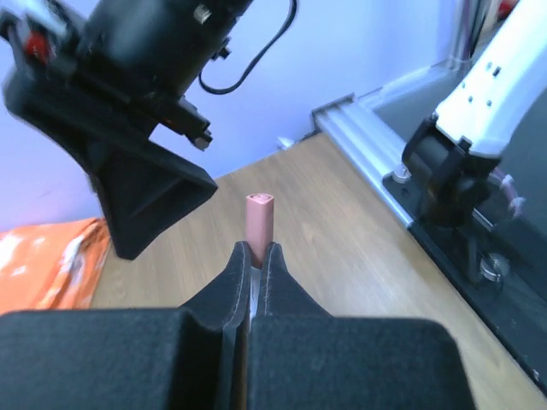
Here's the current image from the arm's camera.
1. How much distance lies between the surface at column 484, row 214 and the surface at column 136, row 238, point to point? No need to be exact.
0.43m.
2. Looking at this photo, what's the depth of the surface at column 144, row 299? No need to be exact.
0.48m.
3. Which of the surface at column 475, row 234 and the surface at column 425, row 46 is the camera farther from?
The surface at column 425, row 46.
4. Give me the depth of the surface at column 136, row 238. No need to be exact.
0.20m.
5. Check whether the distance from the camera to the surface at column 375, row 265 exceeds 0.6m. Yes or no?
No.
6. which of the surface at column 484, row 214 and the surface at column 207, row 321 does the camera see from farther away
The surface at column 484, row 214.
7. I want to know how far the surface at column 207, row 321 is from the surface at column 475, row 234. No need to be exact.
0.44m.
